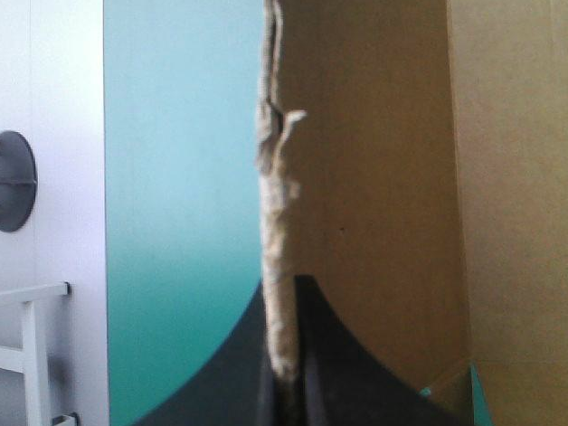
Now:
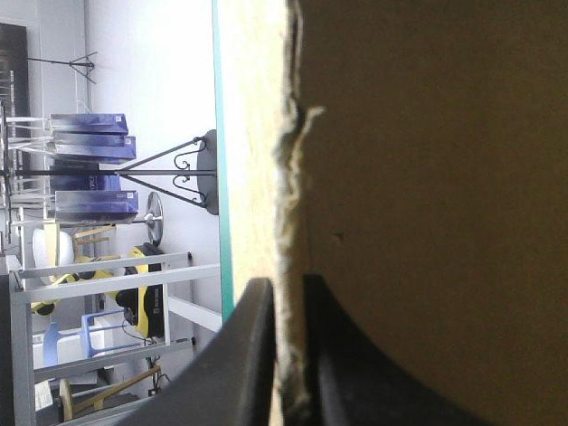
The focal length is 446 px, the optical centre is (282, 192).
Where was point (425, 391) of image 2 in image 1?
on the gripper
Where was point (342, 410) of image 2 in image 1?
on the gripper
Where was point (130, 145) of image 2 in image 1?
out of view
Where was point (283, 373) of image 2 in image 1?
moved
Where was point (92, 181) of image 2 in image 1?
out of view
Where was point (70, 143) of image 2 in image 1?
out of view
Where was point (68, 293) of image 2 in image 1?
out of view
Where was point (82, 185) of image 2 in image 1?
out of view
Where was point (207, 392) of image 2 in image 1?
on the gripper
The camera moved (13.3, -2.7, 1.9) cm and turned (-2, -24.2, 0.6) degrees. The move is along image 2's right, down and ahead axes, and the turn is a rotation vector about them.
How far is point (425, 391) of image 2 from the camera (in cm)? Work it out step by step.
In image 1: it moves with the camera, so can't triangulate
Depth: about 6.7 cm
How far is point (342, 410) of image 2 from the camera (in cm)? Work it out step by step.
In image 1: it moves with the camera, so can't triangulate
Depth: about 6.2 cm
